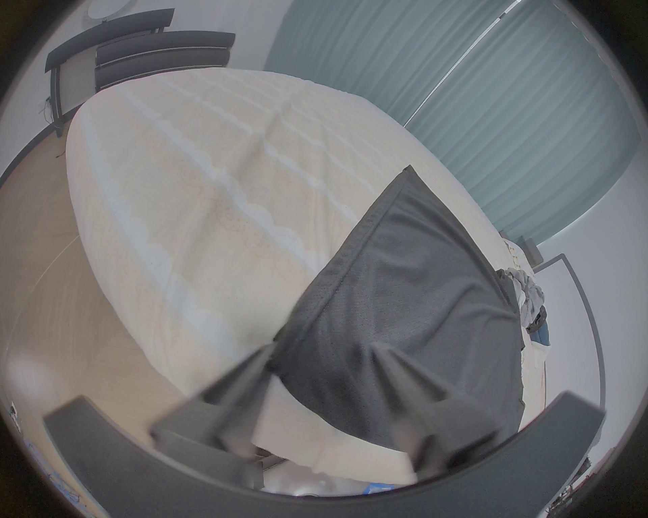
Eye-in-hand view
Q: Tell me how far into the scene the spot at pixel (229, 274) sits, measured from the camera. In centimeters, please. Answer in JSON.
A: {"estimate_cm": 9.6}
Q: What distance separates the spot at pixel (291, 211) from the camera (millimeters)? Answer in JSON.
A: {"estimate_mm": 140}
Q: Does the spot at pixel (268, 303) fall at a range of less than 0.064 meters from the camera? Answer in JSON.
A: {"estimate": false}
